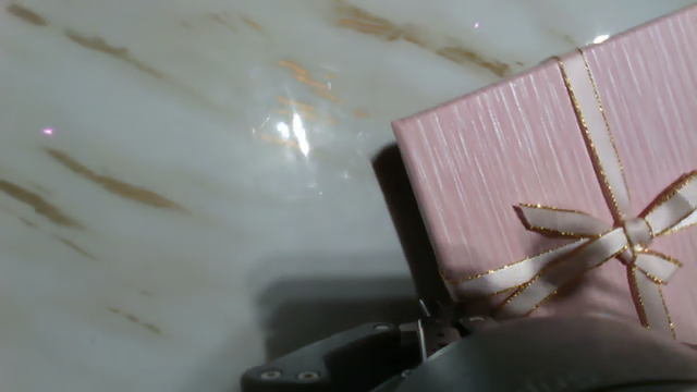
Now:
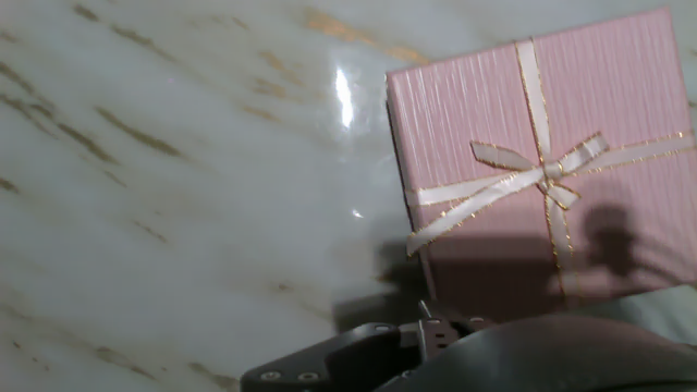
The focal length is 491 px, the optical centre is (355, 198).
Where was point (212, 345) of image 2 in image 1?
out of view
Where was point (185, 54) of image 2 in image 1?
[175, 68]
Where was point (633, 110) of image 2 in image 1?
out of view
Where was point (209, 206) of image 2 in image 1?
[222, 272]
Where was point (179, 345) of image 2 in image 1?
out of view
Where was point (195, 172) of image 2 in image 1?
[199, 227]
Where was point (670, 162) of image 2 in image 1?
out of view
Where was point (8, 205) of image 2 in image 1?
out of view
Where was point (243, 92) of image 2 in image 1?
[259, 113]
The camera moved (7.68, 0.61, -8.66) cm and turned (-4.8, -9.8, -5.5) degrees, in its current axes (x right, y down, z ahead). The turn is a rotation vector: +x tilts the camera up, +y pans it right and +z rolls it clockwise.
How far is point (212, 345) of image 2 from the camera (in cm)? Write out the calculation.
Match in image 1: out of view, so can't triangulate
Depth by eye ≈ 35.6 cm
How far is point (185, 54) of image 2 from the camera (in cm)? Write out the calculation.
Match in image 1: (175, 68)
Lens distortion: small
With the camera's turn undone = (175, 68) rotated by (4.8, 9.8, 5.5) degrees = (277, 17)
Parallax in x = 277 − 185 = 92 px
Pixels from centre = 277 − 355 = -78 px
Depth = (focal length × move right − pixels from centre × move ahead) / parallax = (491 × 7.68 − (-78) × (-8.66)) / 92 = (3770.88 − 675.48) / 92 = 3095.4 / 92 = 33.6 cm
